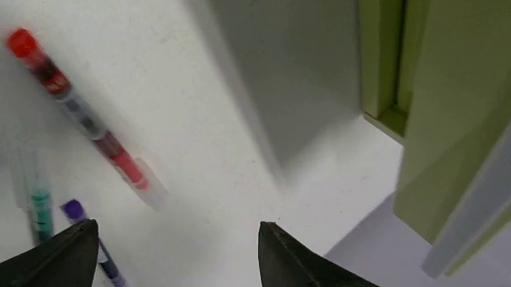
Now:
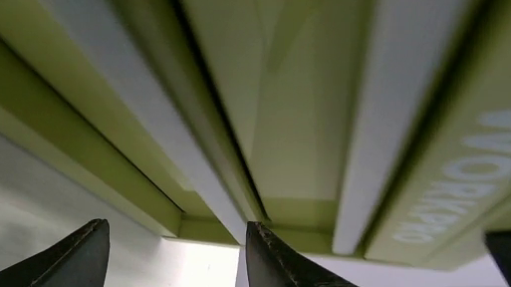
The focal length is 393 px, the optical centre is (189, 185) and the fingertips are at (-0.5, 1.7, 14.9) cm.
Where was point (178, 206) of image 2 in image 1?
[396, 96]
